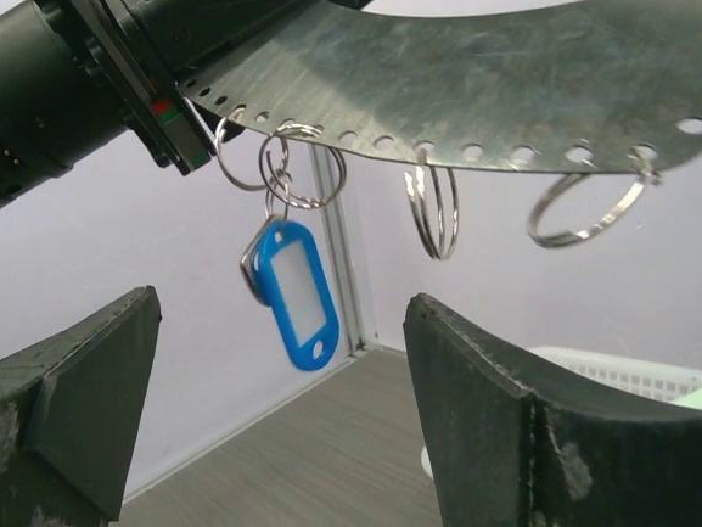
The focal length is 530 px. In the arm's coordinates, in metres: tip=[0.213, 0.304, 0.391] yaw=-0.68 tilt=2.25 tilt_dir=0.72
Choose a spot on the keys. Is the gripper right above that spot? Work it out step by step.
Keys: at (296, 290)
Where the gripper would land: (278, 305)
Gap right in the image ≈ 0.006 m
Gap up in the image ≈ 0.001 m
Image right, in the arm's axes = (cos(yaw), sin(yaw)) = (cos(-0.68), sin(-0.68)) = (0.778, -0.629)
Image up, in the arm's axes = (-sin(yaw), cos(yaw)) = (0.629, 0.778)
Move = gap right · image right + gap up · image up = 0.006 · (0.778, -0.629) + 0.001 · (0.629, 0.778) = (0.005, -0.003) m
Goal = tip + move = (0.213, 0.304) + (0.005, -0.003) = (0.218, 0.301) m
Distance to move = √(0.005² + (-0.003)²) = 0.006 m
Lined up (within 0.02 m)? 0.006 < 0.02, so yes
